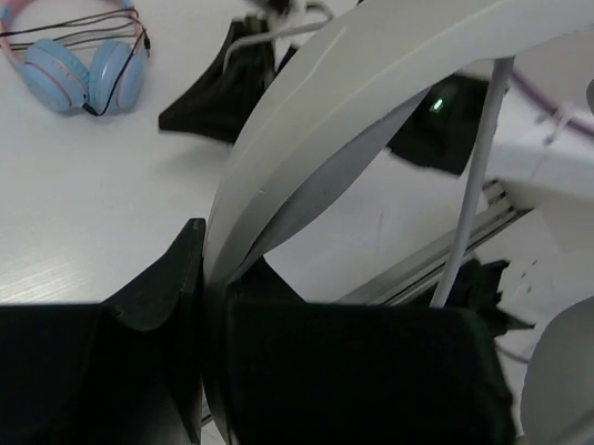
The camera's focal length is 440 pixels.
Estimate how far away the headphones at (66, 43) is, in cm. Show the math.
Physical size ~ 17.3 cm
Edge pixels: (2, 50), (147, 35)
Size in pixels = sqrt((147 - 2)**2 + (50 - 35)**2) = 146 px
Distance = focal length * physical size / size in pixels = 440 * 17.3 / 146 = 52.1 cm
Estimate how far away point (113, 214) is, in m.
0.55
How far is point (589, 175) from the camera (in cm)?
31.7
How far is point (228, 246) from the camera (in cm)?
9.0
